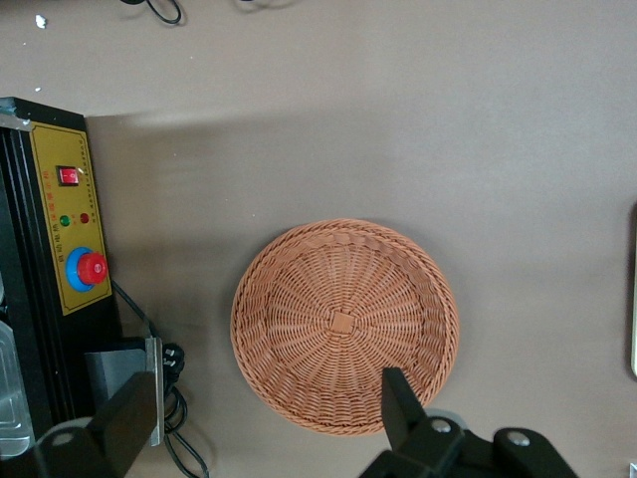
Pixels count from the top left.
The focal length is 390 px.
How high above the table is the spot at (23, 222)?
Approximately 13.1 centimeters
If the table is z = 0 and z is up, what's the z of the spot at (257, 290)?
Approximately 3.6 centimeters
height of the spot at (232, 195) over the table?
Approximately 0.0 centimeters
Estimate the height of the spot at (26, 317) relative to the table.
Approximately 13.6 centimeters
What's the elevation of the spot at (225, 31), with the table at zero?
Approximately 0.0 centimeters
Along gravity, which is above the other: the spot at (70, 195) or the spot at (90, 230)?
The spot at (70, 195)
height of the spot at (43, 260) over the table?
Approximately 12.1 centimeters
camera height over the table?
Approximately 52.7 centimeters
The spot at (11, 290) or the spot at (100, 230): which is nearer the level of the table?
The spot at (100, 230)
